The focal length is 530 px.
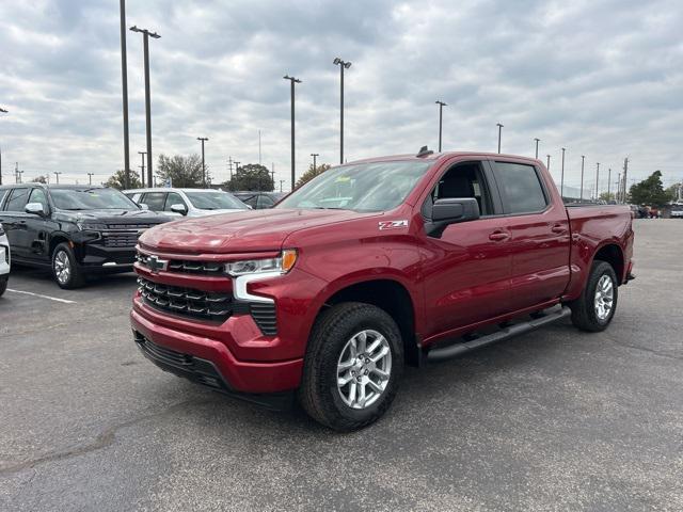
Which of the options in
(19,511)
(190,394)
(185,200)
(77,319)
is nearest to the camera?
(19,511)

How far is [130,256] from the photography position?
8.49m

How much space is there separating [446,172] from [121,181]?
257ft

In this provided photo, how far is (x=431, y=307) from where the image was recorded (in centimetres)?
373

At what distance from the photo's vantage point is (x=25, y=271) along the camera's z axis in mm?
11023

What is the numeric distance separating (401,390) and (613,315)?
3236 mm

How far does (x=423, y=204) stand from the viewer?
3.77 metres

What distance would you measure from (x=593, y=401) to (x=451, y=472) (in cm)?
157

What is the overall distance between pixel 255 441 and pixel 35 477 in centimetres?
119

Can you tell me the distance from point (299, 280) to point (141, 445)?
141cm

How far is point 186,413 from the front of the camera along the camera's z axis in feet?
12.0

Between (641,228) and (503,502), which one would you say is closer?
(503,502)

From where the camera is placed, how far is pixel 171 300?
132 inches

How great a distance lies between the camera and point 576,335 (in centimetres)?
571

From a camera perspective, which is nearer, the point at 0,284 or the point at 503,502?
the point at 503,502

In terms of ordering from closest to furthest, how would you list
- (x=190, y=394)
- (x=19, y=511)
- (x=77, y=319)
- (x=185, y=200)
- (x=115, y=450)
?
(x=19, y=511), (x=115, y=450), (x=190, y=394), (x=77, y=319), (x=185, y=200)

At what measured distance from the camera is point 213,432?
338 cm

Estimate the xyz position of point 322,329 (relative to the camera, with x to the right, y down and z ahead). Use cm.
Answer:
(-11, 43, 314)

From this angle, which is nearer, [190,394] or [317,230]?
[317,230]

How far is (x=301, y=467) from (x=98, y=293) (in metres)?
6.41

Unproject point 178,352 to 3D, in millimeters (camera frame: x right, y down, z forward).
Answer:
(-976, 579, 3191)

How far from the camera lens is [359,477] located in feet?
9.31

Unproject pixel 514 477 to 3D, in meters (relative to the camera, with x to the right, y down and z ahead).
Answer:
(0.92, 1.17, 2.82)
